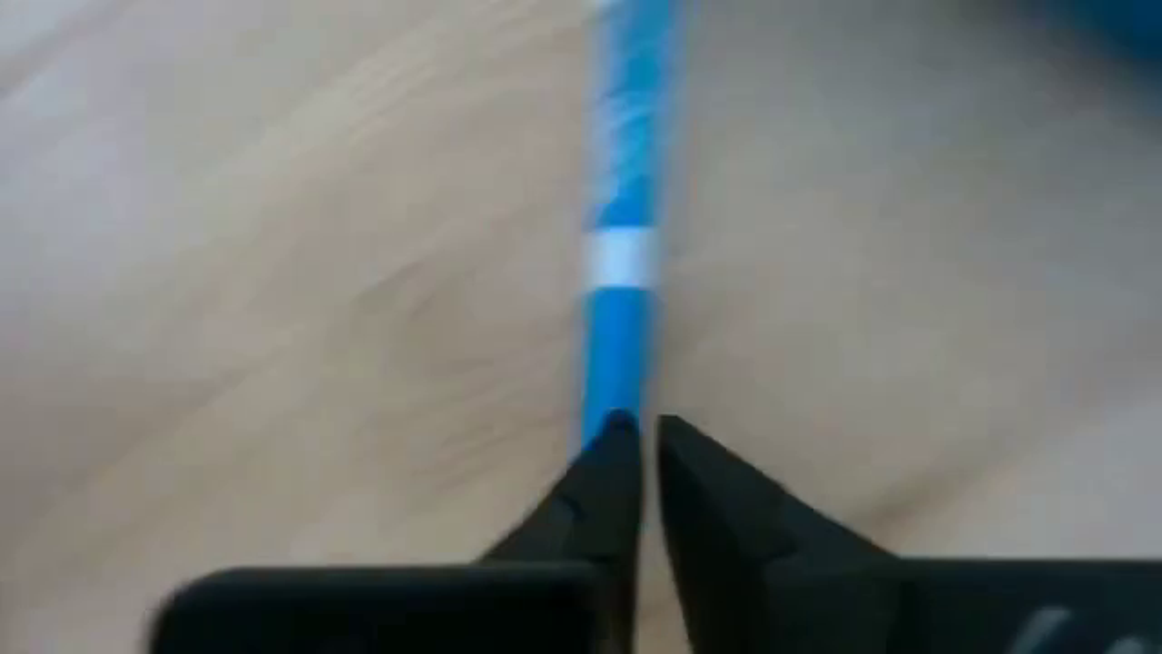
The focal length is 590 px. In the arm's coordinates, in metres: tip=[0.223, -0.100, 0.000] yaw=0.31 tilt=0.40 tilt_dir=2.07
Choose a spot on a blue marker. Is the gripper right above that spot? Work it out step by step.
Blue marker: at (618, 309)
Where the gripper would land: (639, 424)
Offset right in the image ≈ -0.004 m
Offset up in the image ≈ 0.024 m
Image right, in the arm's axes = (cos(yaw), sin(yaw)) = (cos(0.31), sin(0.31)) = (0.952, 0.305)
Image up, in the arm's axes = (-sin(yaw), cos(yaw)) = (-0.305, 0.952)
Move = offset right * image right + offset up * image up = -0.004 * (0.952, 0.305) + 0.024 * (-0.305, 0.952) = (-0.011, 0.022) m
Goal = tip + move = (0.223, -0.100) + (-0.011, 0.022) = (0.212, -0.078) m
Length of the move = sqrt((-0.011)^2 + 0.022^2) = 0.025 m
Lined up (within 0.02 m)? 0.025 >= 0.02, so no
